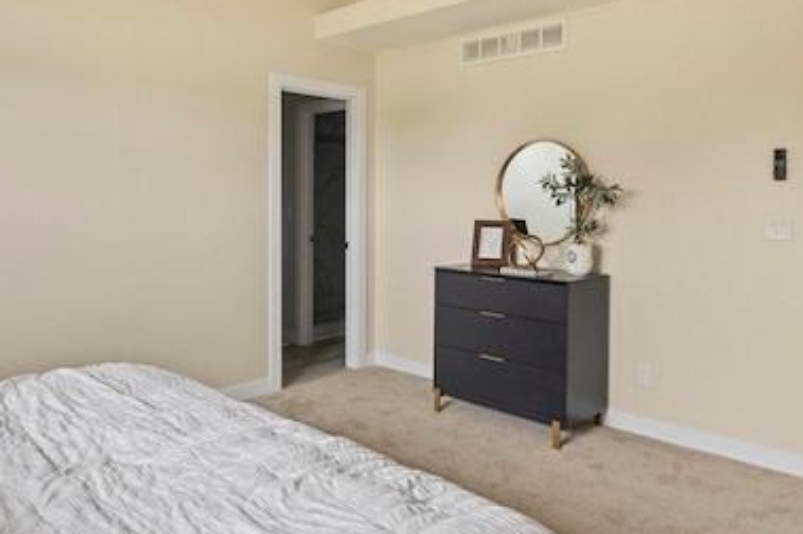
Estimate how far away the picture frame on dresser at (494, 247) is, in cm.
398.6
